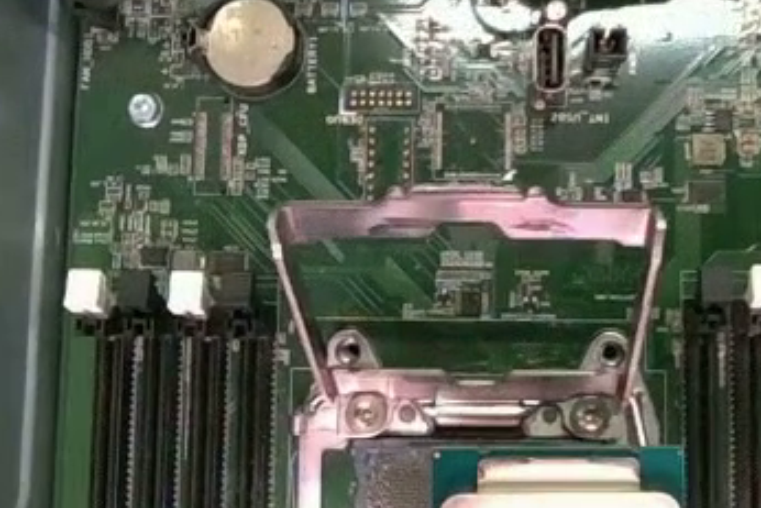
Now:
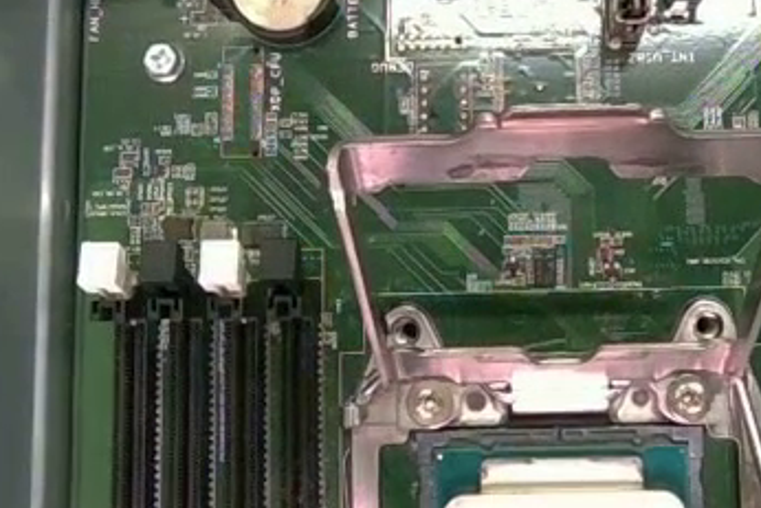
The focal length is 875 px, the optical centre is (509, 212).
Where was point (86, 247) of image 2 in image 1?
[72, 273]
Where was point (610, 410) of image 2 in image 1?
[523, 425]
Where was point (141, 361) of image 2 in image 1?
[118, 371]
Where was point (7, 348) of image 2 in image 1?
[2, 358]
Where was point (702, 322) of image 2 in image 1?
[608, 350]
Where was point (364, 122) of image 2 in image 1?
[318, 167]
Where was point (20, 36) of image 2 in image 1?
[21, 88]
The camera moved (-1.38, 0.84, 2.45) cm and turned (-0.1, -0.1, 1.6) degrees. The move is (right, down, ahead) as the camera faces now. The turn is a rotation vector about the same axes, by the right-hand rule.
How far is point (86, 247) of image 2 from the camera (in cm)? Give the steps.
In image 1: (72, 273)
Lens distortion: small
Without the rotation = (72, 273) rotated by (0.1, 0.1, -1.6) degrees = (76, 284)
Disparity in y = 284 - 247 = 37 px
Pixels from centre = 284 - 212 = 72 px
Depth = (focal length × move down - pixels from centre × move ahead) / disparity = (875 × 0.84 - 72 × 2.45) / 37 = (735 - 176.4) / 37 = 558.6 / 37 = 15.1 cm
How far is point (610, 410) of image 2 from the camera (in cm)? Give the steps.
In image 1: (523, 425)
Lens distortion: small
Without the rotation = (523, 425) rotated by (0.1, 0.1, -1.6) degrees = (530, 423)
Disparity in x = 530 - 610 = -80 px
Pixels from centre = 530 - 509 = 21 px
Depth = (focal length × move right - pixels from centre × move ahead) / disparity = (875 × (-1.38) - 21 × 2.45) / (-80) = (-1207.5 - 51.45) / (-80) = -1258.95 / (-80) = 15.7 cm
